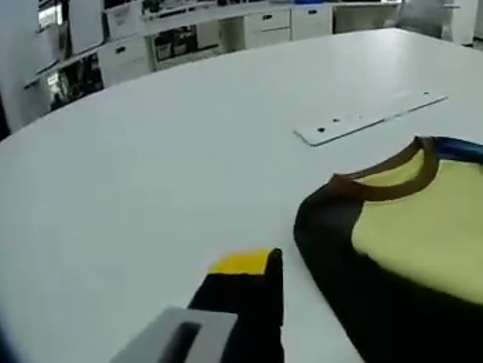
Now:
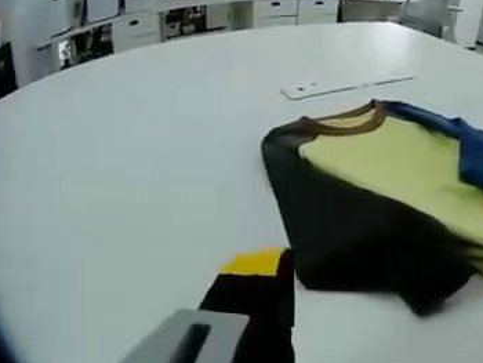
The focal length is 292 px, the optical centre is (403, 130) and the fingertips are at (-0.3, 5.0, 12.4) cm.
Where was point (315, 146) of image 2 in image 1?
[364, 223]
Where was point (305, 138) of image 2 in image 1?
[348, 209]
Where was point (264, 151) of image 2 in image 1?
[299, 242]
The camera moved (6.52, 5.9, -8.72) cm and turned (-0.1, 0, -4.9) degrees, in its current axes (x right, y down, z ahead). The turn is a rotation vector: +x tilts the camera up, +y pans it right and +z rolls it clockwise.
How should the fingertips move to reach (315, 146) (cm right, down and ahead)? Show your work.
In image 1: (364, 223)
Lens distortion: small
Corrected for the turn = (364, 223) rotated by (0.1, 0, 4.9) degrees = (356, 219)
Disparity in y = 219 - 146 = 73 px
Pixels from centre = 219 - 130 = 89 px
Depth = (focal length · move down - pixels from centre · move ahead) / disparity = (292 · 5.9 - 89 · (-8.72)) / 73 = (1722.8 - (-776.08)) / 73 = 2498.88 / 73 = 34.2 cm
Right of the camera ≈ -10.7 cm
Down from the camera ≈ 2.0 cm
Offset = (right, down, depth) - fingertips = (-10.7, 2.0, 34.2) - (-0.3, 5.0, 12.4) = (-10.4, -3.0, 21.8) cm
Between the fingers? no
